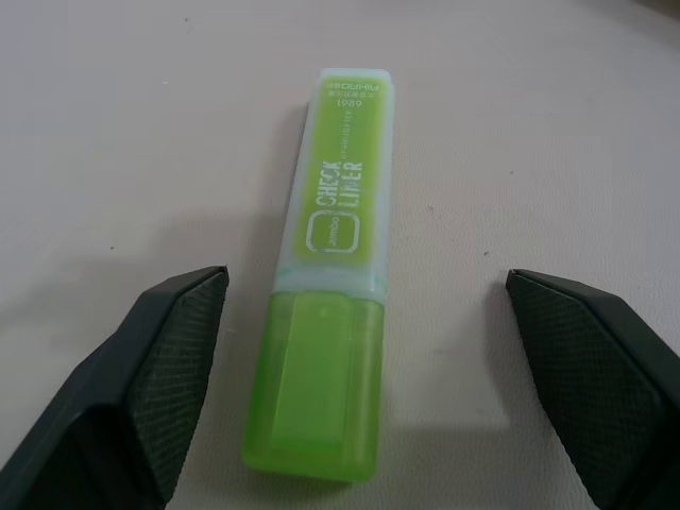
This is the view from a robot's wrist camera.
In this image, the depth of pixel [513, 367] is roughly 9 cm.
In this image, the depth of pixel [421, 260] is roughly 11 cm.
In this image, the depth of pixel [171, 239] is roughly 11 cm.
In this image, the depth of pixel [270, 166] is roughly 13 cm.
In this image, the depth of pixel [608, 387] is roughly 7 cm.
